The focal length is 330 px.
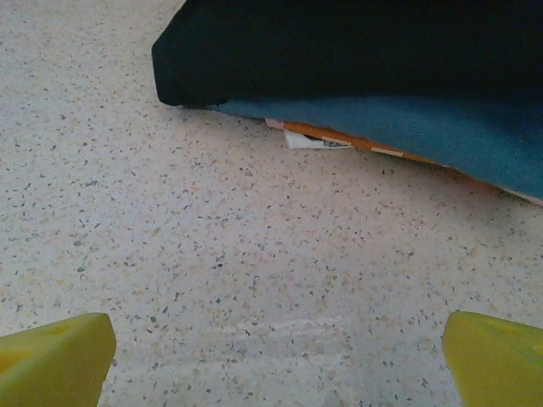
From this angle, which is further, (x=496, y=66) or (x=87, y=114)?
(x=87, y=114)

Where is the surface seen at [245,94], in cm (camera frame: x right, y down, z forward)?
(-1.8, -7.3, 21.4)

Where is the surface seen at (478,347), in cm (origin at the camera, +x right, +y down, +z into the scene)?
(4.9, 3.4, 7.9)

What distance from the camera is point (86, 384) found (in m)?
0.082

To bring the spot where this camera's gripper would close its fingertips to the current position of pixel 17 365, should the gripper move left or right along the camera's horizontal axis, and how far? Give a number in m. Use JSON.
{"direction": "left", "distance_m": 0.051}

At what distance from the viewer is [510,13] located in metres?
0.144

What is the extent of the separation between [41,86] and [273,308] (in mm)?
259

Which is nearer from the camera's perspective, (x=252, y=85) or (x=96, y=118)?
(x=252, y=85)

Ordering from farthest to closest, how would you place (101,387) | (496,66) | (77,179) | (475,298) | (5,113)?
1. (5,113)
2. (77,179)
3. (475,298)
4. (496,66)
5. (101,387)

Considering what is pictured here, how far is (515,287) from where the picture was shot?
0.615 ft

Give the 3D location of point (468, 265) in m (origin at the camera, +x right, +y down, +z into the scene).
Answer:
(0.115, 0.035, 0.194)

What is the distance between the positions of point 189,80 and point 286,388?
18.7 centimetres

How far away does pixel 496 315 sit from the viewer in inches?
6.96

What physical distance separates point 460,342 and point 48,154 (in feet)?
0.834

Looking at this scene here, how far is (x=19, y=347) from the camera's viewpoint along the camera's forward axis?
2.81 inches

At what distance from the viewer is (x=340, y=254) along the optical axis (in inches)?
7.60

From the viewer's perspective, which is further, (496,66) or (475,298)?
(475,298)

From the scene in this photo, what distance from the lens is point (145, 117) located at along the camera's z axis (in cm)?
25.2

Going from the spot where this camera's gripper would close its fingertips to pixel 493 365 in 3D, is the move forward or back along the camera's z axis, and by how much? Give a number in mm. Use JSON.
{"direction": "back", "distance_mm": 19}

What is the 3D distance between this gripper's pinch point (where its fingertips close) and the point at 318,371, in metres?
0.078

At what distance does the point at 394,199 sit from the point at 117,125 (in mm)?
205

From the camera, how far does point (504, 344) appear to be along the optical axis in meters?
0.070

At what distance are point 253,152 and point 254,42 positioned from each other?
7.2 centimetres

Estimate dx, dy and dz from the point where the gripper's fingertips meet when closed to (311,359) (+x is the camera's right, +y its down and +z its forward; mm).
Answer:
(17, 39, 65)

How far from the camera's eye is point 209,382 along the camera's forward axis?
15.0 cm

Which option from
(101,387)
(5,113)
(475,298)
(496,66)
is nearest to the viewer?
(101,387)

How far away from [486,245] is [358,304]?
9.5cm
